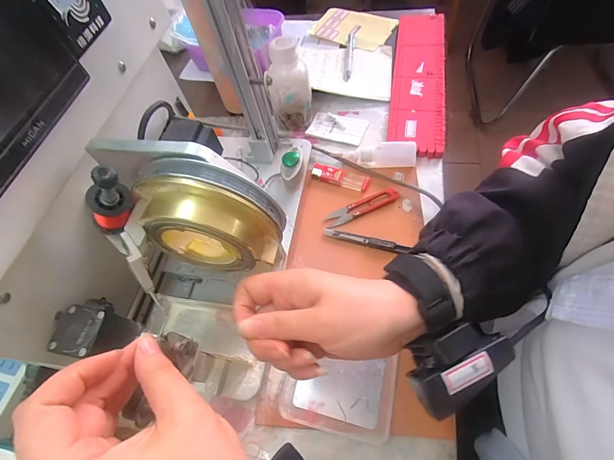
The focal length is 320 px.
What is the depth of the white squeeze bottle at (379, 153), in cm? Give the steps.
Edges: (342, 155), (416, 154)
Real size ≈ 10.5 cm
Size in pixels = √((416 - 342)² + (155 - 154)²) = 74 px
Depth = focal length × real size / size in pixels = 320 × 10.5 / 74 = 45.4 cm
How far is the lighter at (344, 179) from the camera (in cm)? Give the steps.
Edges: (312, 169), (368, 185)
Real size ≈ 8.2 cm
Size in pixels = √((368 - 312)² + (185 - 169)²) = 58 px
Depth = focal length × real size / size in pixels = 320 × 8.2 / 58 = 45.2 cm
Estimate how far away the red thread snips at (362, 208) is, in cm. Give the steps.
Edges: (325, 227), (399, 194)
Real size ≈ 10.7 cm
Size in pixels = √((399 - 325)² + (227 - 194)²) = 81 px
Depth = focal length × real size / size in pixels = 320 × 10.7 / 81 = 42.3 cm
